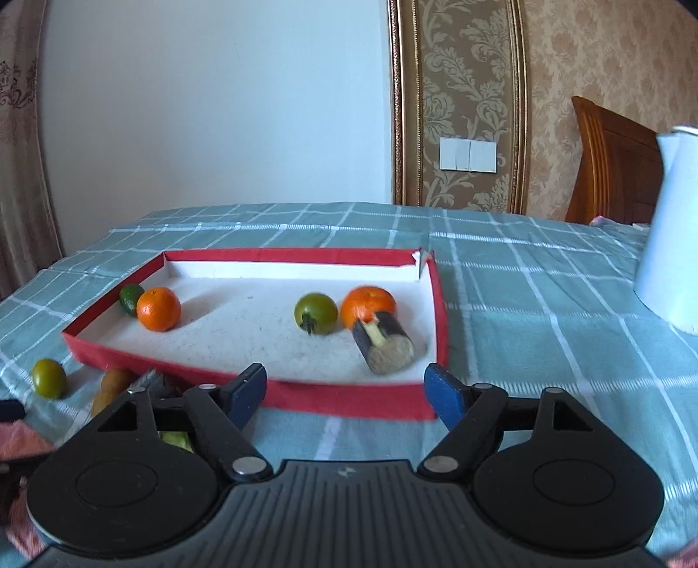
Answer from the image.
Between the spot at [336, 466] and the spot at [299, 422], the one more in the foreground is the spot at [336, 466].
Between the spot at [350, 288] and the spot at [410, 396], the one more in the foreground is the spot at [410, 396].
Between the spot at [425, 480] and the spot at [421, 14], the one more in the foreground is the spot at [425, 480].
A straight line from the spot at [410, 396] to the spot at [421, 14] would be 36.1 inches long.
